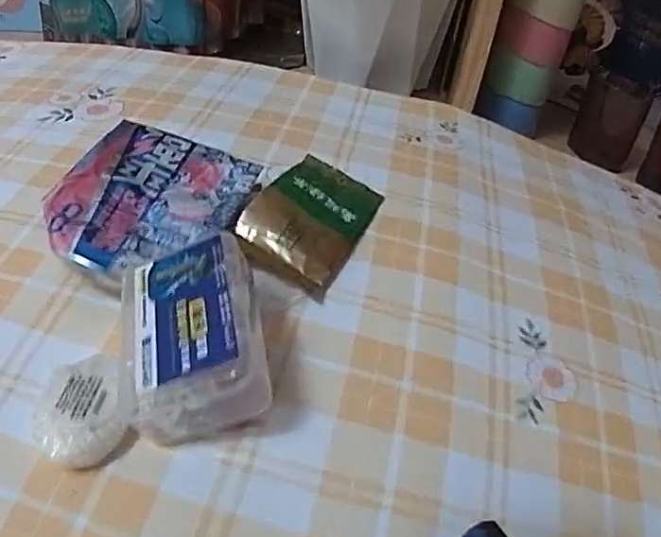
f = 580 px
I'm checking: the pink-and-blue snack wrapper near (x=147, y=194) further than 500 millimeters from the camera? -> no
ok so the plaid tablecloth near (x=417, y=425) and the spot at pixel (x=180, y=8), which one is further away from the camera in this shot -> the spot at pixel (x=180, y=8)
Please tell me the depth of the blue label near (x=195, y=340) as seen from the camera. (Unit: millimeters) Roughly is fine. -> 202 millimeters
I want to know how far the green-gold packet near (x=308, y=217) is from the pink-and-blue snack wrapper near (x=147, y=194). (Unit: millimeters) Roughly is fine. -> 86 millimeters
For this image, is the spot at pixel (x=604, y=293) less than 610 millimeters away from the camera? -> yes
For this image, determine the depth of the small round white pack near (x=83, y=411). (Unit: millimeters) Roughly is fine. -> 197 millimeters
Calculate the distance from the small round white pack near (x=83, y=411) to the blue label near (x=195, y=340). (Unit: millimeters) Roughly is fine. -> 51 millimeters
